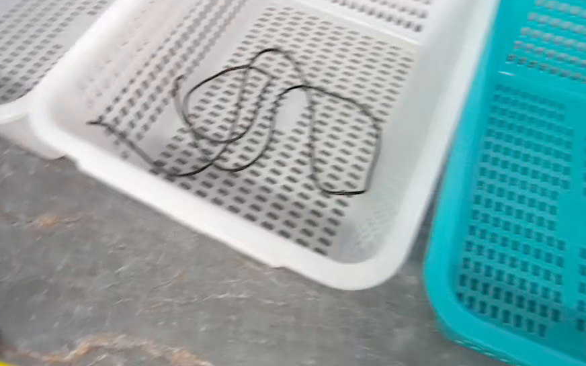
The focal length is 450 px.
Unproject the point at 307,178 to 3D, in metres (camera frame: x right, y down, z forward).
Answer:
(0.012, -0.003, 0.398)

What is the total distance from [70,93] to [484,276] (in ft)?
1.115

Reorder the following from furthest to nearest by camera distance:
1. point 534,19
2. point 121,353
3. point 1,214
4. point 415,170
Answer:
point 534,19, point 1,214, point 121,353, point 415,170

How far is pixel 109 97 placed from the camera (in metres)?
0.351

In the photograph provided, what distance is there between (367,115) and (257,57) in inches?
5.01

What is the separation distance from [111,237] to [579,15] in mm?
459

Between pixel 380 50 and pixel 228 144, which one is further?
pixel 380 50

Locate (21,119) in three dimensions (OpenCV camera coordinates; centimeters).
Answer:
(-18.6, -4.1, 30.3)

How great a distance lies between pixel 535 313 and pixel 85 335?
34.2 centimetres

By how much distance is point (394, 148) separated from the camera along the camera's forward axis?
1.308 ft

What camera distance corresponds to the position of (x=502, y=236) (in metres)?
0.385

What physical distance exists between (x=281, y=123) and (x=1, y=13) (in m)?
0.340

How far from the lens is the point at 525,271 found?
1.225 feet

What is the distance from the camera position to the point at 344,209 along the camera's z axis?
0.383 meters

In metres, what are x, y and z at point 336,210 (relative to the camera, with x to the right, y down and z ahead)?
(0.036, 0.022, 0.384)

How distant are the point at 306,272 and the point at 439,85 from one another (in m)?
0.190

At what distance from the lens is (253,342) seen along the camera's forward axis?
13.10 inches

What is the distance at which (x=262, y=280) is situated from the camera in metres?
0.358

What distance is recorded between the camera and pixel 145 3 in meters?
0.363

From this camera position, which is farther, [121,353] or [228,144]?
[228,144]

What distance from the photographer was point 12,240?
1.195ft

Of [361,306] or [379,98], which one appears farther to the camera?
[379,98]

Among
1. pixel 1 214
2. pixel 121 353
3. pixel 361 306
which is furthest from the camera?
pixel 1 214
